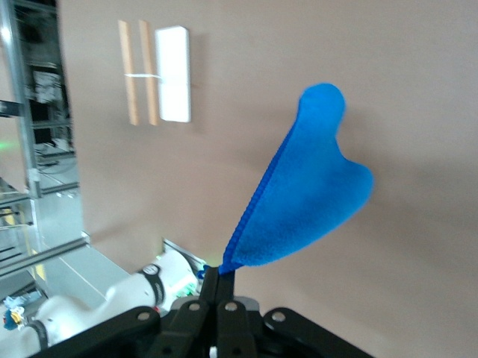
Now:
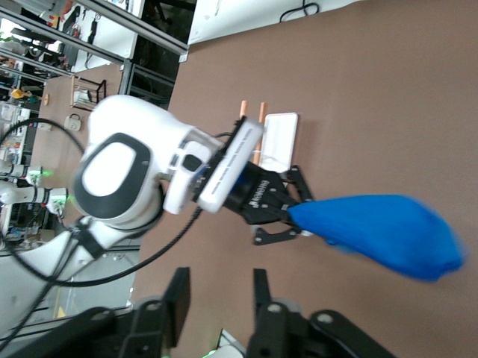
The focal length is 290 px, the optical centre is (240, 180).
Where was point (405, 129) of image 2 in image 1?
[278, 36]
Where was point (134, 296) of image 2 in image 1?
[86, 227]
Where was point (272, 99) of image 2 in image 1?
[161, 12]
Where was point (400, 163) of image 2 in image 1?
[276, 71]
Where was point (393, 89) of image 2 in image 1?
out of view
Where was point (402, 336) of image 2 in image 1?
hidden
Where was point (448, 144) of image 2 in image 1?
[311, 48]
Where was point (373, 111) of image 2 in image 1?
[251, 19]
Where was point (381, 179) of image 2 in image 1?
[263, 88]
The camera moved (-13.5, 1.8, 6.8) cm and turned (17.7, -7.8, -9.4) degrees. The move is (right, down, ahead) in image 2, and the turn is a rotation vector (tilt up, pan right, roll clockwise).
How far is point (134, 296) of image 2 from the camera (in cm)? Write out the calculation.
In image 1: (86, 227)
Lens distortion: small
Without the rotation = (86, 227) rotated by (-17.7, 7.8, 9.4) degrees = (110, 296)
Shift in x = 110 - 134 = -24 px
Pixels from centre = 110 - 240 = -130 px
Depth = (focal length × move right - pixels from centre × move ahead) / shift = (290 × (-13.5) - (-130) × 6.8) / (-24) = (-3915 - (-884)) / (-24) = -3031 / (-24) = 126.3 cm
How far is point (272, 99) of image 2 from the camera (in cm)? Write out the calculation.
In image 1: (161, 12)
Lens distortion: small
Without the rotation = (161, 12) rotated by (-17.7, 7.8, 9.4) degrees = (227, 112)
Shift in x = 227 - 272 = -45 px
Pixels from centre = 227 - 240 = -13 px
Depth = (focal length × move right - pixels from centre × move ahead) / shift = (290 × (-13.5) - (-13) × 6.8) / (-45) = (-3915 - (-88.4)) / (-45) = -3826.6 / (-45) = 85.0 cm
